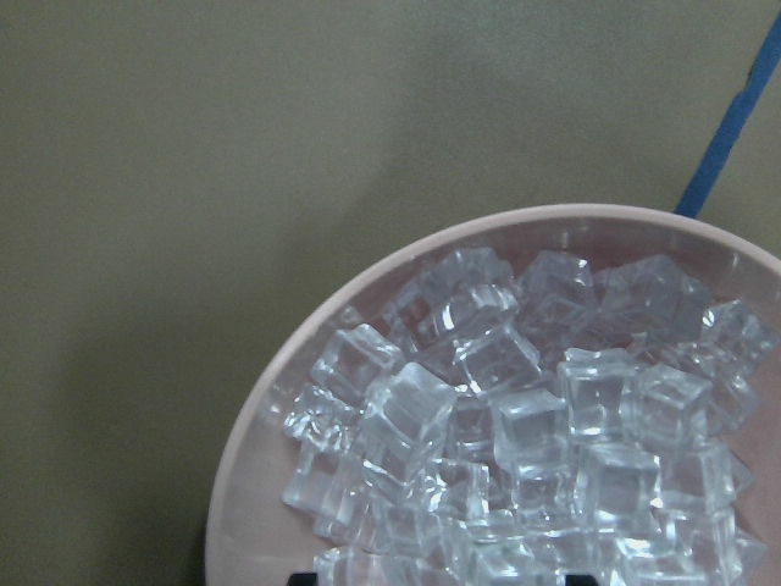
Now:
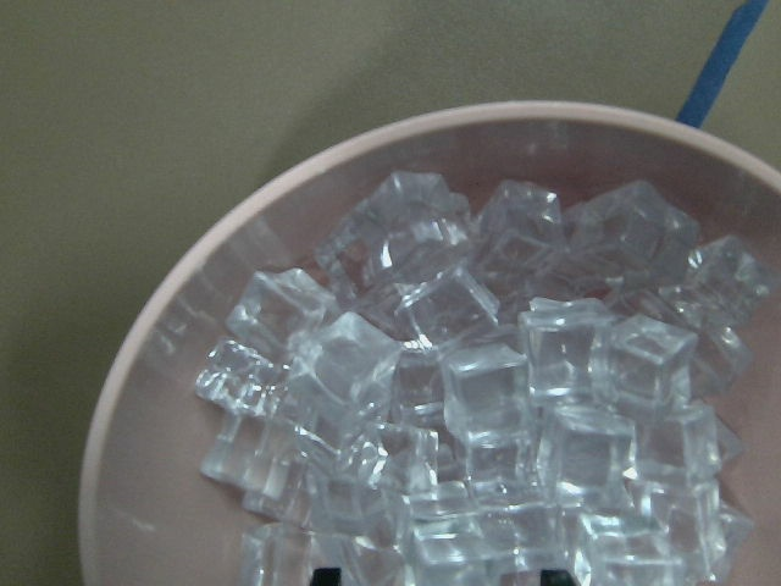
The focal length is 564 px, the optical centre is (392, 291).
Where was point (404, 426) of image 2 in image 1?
[460, 461]
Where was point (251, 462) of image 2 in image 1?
[329, 492]
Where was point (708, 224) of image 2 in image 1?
[718, 289]
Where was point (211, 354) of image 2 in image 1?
[297, 399]
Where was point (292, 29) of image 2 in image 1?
[354, 117]
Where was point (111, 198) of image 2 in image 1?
[196, 260]
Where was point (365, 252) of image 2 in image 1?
[427, 312]
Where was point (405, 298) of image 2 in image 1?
[459, 350]
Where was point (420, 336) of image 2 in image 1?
[472, 382]
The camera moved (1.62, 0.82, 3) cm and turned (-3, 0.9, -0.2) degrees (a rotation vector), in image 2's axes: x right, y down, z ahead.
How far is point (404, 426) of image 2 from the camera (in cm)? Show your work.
In image 1: (460, 461)
Lens distortion: small
Corrected for the turn = (460, 461) rotated by (3, -0.9, 0.2) degrees = (450, 429)
Parallax in x = 450 - 404 = 46 px
Pixels from centre = 450 - 392 = 58 px
Depth = (focal length × move right - pixels from centre × move ahead) / parallax = (564 × 1.62 - 58 × 3) / 46 = (913.68 - 174) / 46 = 739.68 / 46 = 16.1 cm
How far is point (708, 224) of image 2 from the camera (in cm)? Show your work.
In image 1: (718, 289)
Lens distortion: small
Corrected for the turn = (718, 289) rotated by (3, -0.9, 0.2) degrees = (707, 261)
Parallax in y = 261 - 224 = 37 px
Pixels from centre = 261 - 291 = -30 px
Depth = (focal length × move down - pixels from centre × move ahead) / parallax = (564 × 0.82 - (-30) × 3) / 37 = (462.48 - (-90)) / 37 = 552.48 / 37 = 14.9 cm
